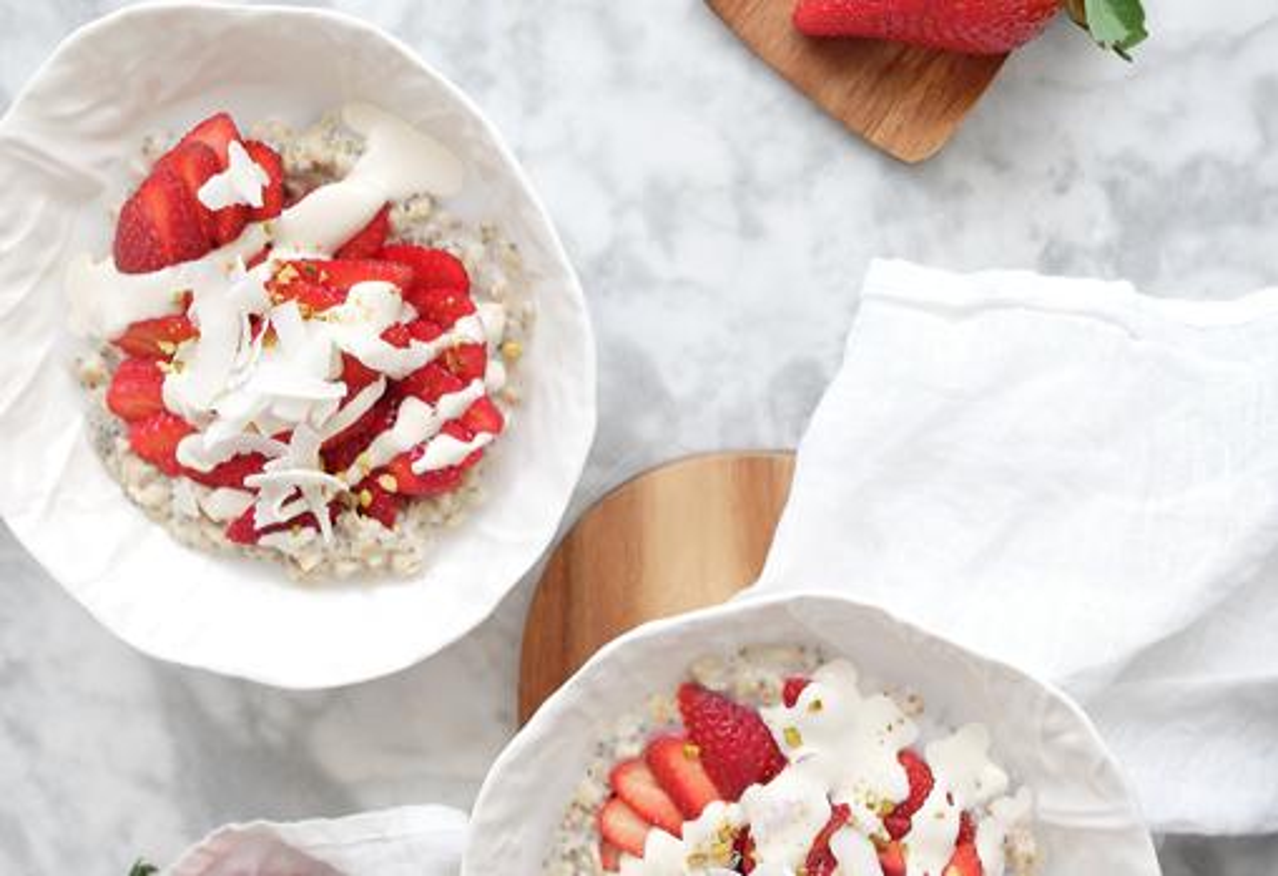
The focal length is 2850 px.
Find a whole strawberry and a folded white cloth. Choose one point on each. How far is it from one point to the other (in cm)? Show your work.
Whole strawberry: pixel (729, 741), depth ≈ 95.4 cm
Folded white cloth: pixel (1070, 508), depth ≈ 100.7 cm
Difference across the image ≈ 14.5 cm
Depth difference = 100.7 − 95.4 = 5.3 cm
Distance = √(difference across the image² + depth difference²) = √(14.5² + 5.3²) = 15.4 cm
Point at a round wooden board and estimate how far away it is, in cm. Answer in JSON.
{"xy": [651, 558], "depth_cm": 100.9}
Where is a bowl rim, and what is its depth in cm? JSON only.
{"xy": [762, 603], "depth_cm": 92.0}
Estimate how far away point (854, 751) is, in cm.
96.1
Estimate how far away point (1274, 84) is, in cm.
103.5
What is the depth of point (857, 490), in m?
1.007
